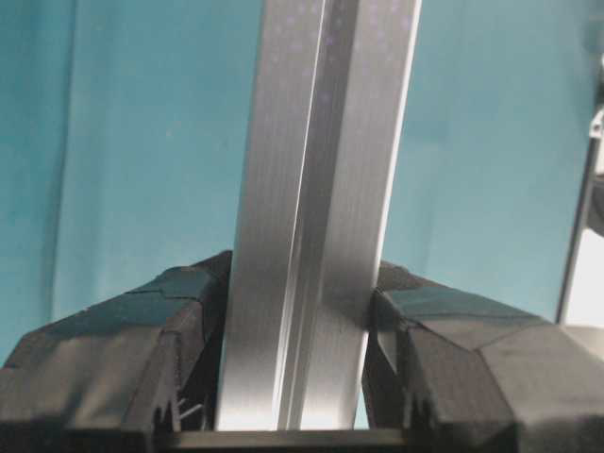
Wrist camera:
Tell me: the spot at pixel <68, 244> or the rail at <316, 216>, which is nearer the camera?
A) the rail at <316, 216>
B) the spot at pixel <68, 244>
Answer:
A) the rail at <316, 216>
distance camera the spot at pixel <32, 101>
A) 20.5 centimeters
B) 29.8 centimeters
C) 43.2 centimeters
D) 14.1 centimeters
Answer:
C) 43.2 centimeters
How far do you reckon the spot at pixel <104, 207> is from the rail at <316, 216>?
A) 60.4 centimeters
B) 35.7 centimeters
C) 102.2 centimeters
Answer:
B) 35.7 centimeters
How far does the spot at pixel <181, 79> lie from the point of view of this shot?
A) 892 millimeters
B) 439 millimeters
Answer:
B) 439 millimeters
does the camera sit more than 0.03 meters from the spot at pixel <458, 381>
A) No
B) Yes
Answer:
B) Yes
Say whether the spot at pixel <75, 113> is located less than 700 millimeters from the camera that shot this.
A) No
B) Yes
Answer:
B) Yes
